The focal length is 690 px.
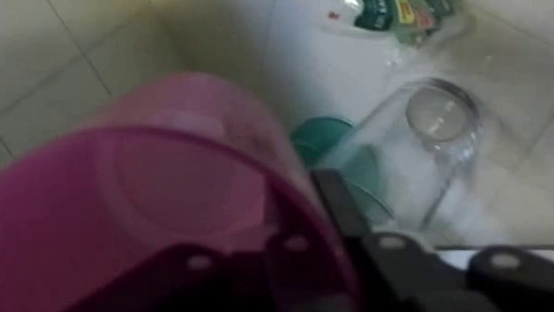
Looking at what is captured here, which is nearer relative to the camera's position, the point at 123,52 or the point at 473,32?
the point at 473,32

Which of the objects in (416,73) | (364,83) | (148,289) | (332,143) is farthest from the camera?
(332,143)

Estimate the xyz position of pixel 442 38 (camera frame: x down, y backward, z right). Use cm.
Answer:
(-7.9, -48.4, 10.9)

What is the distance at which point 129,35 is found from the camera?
0.646 metres

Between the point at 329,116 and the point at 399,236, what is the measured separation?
465mm

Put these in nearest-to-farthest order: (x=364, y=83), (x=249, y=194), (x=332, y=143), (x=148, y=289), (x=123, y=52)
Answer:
(x=148, y=289)
(x=249, y=194)
(x=364, y=83)
(x=332, y=143)
(x=123, y=52)

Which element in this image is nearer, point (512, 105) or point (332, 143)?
point (512, 105)

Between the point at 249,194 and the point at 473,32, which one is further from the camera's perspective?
the point at 473,32

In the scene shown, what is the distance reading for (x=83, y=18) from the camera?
612 mm

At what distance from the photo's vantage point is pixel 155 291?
110 millimetres

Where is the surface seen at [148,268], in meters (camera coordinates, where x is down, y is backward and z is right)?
(0.020, -0.118, -0.022)

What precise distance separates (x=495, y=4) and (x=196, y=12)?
0.271 metres

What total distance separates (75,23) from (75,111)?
0.080 metres

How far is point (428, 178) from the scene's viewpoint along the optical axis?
573mm

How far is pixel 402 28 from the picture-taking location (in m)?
0.472

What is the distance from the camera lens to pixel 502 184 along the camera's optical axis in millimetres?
539

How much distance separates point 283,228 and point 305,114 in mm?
482

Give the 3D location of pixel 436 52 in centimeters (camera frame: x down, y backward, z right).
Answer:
(-7.2, -49.4, 10.8)

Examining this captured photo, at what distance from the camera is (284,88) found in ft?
2.007

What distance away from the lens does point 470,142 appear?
53.0 centimetres

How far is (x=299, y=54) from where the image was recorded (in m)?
0.574

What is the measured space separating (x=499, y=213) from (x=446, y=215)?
1.84 inches

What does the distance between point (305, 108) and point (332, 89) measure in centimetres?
4.3
